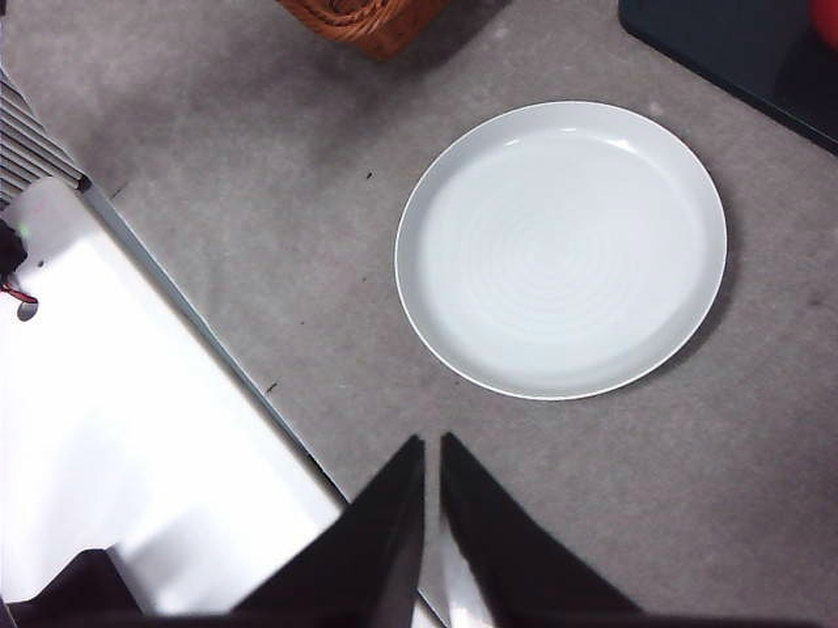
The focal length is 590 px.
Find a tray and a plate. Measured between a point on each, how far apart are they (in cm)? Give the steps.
Tray: at (733, 52), depth: about 35.8 cm
Plate: at (445, 172), depth: about 37.9 cm
Offset in the image plane: about 18.6 cm
Depth offset = 37.9 - 35.8 = 2.1 cm
Straight-line distance = sqrt(offset in the image plane^2 + depth offset^2) = sqrt(18.6^2 + 2.1^2) = 18.7 cm
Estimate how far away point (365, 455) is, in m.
0.346
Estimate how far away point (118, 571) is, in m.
0.363
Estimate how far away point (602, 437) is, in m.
0.314
